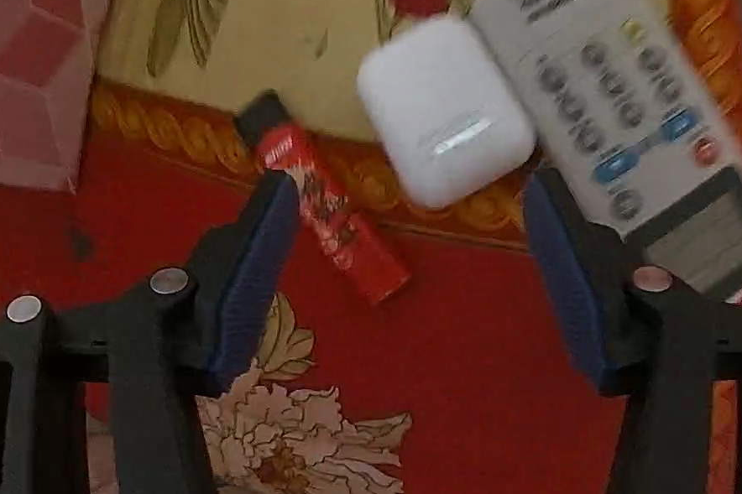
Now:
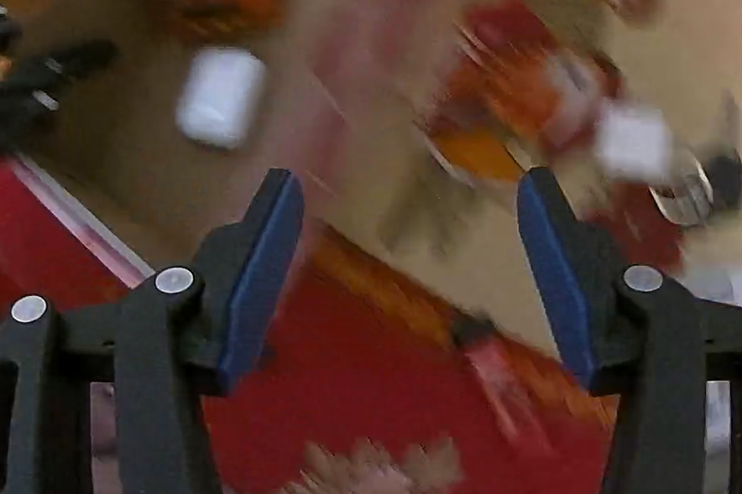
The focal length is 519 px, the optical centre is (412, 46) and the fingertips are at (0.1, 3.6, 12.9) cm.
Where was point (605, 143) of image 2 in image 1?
out of view
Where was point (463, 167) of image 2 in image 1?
out of view
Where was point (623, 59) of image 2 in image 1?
out of view
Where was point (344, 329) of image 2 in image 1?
[137, 182]
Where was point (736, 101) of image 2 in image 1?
out of view
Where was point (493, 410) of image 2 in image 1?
[312, 233]
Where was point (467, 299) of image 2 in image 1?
[237, 99]
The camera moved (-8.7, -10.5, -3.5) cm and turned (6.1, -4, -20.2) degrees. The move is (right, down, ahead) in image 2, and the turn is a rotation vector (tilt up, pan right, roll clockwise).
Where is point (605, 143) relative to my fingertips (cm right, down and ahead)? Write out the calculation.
Same point in image 1: out of view, so can't triangulate
Estimated depth ≈ 23.8 cm
Right of the camera ≈ 9.5 cm
Down from the camera ≈ 4.7 cm
From the fingertips = (right, down, depth) − fingertips = (9.5, 4.7, 23.8) − (0.1, 3.6, 12.9) = (9.4, 1.1, 10.9) cm
Between the fingers? no
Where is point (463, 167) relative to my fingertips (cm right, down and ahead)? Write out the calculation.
Same point in image 1: out of view, so can't triangulate
Estimated depth ≈ 26.2 cm
Right of the camera ≈ 2.7 cm
Down from the camera ≈ 6.2 cm
From the fingertips = (right, down, depth) − fingertips = (2.7, 6.2, 26.2) − (0.1, 3.6, 12.9) = (2.6, 2.6, 13.3) cm
Between the fingers? no
